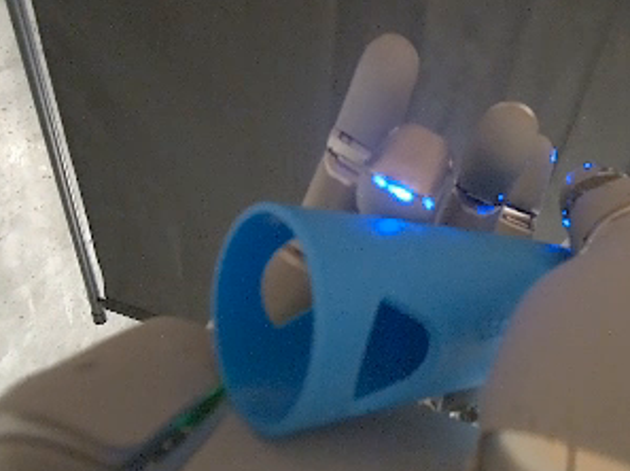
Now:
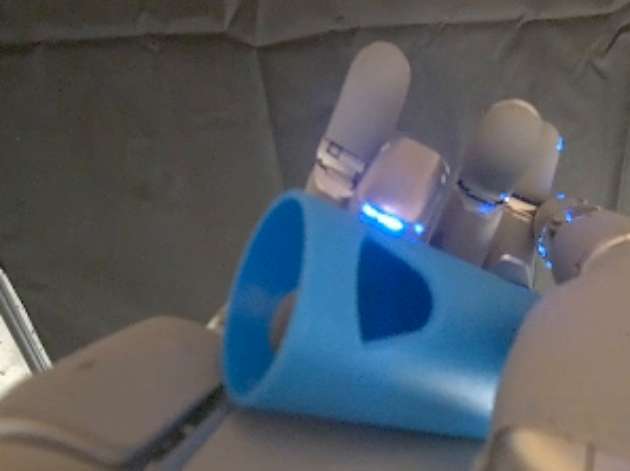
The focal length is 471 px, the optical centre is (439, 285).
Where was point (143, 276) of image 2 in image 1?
[169, 27]
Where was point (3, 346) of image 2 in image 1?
[3, 43]
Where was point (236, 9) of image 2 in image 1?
out of view
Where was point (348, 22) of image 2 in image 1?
out of view
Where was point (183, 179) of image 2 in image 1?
out of view
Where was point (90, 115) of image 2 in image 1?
out of view
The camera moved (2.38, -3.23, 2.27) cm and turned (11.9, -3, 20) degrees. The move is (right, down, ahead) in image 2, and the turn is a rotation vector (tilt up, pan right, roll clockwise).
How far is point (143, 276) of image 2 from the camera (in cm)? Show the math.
Same point in image 1: (169, 27)
Lens distortion: small, but non-square pixels can throw off triangulation
Depth: about 59.4 cm
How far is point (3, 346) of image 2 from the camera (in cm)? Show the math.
Same point in image 1: (3, 43)
Lens distortion: small, but non-square pixels can throw off triangulation
Depth: about 65.7 cm
